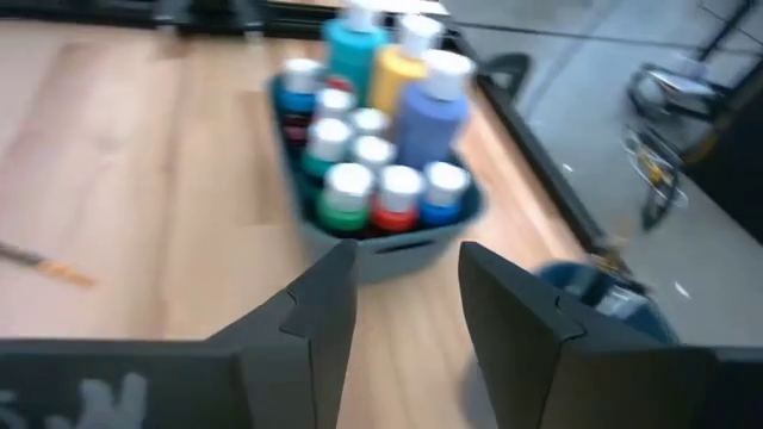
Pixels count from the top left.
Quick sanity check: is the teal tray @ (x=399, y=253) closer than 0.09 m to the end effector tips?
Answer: No
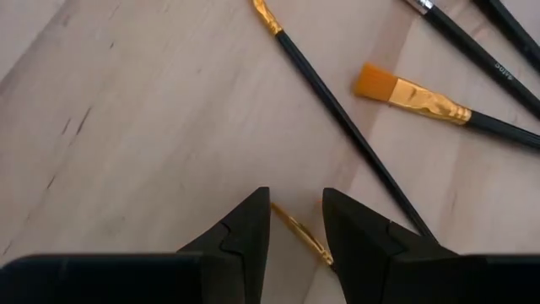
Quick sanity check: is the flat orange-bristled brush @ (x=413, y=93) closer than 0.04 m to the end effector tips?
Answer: No
